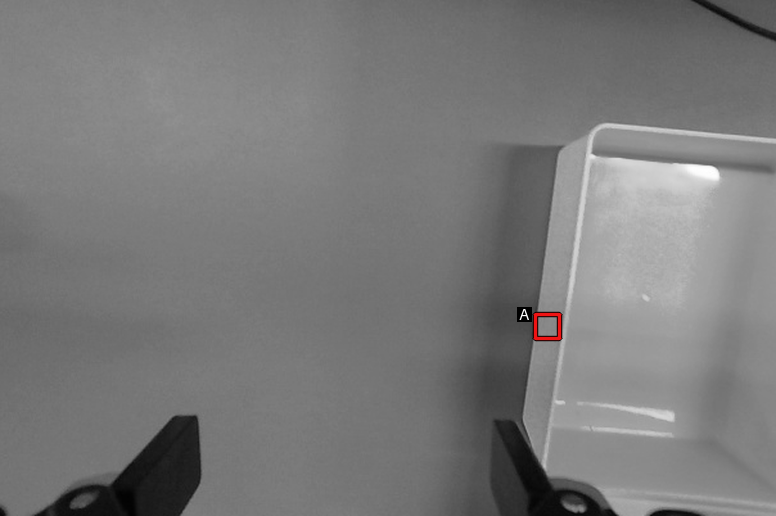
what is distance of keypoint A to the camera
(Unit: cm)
48
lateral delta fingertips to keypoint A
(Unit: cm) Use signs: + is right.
17
